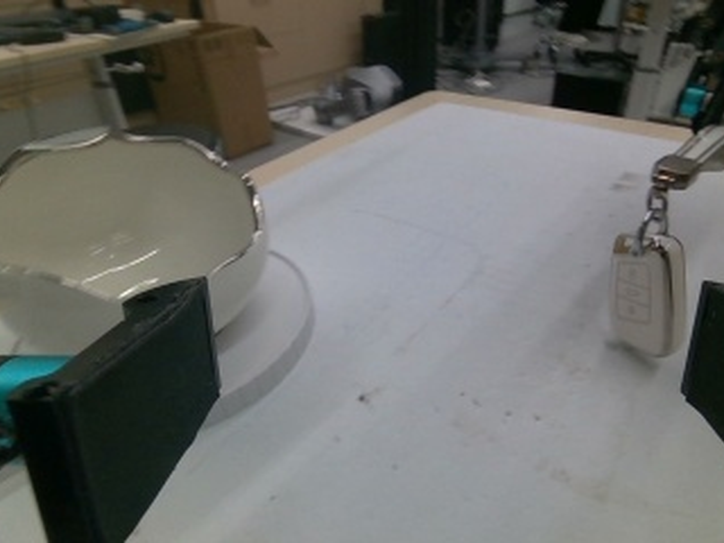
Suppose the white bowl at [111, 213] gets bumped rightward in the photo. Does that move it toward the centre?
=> yes
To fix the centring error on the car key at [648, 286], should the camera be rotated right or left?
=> right
